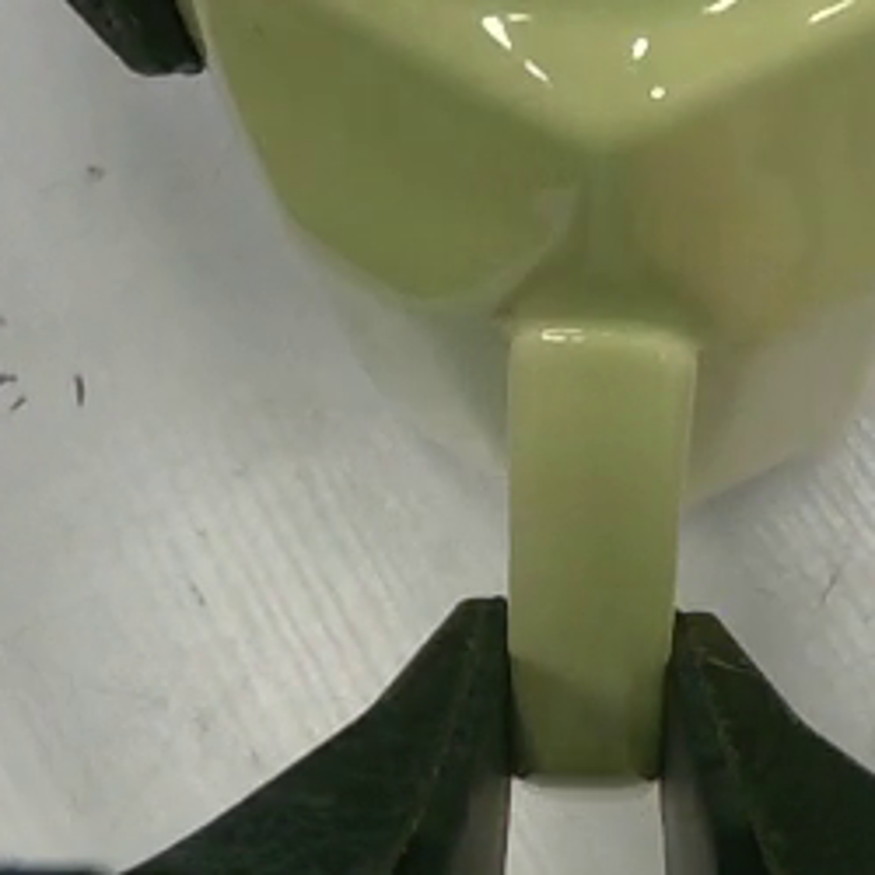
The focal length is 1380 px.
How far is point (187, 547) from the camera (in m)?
0.236
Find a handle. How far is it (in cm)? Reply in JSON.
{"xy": [596, 390], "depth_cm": 11.9}
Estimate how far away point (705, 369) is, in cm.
12.4
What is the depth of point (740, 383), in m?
0.130
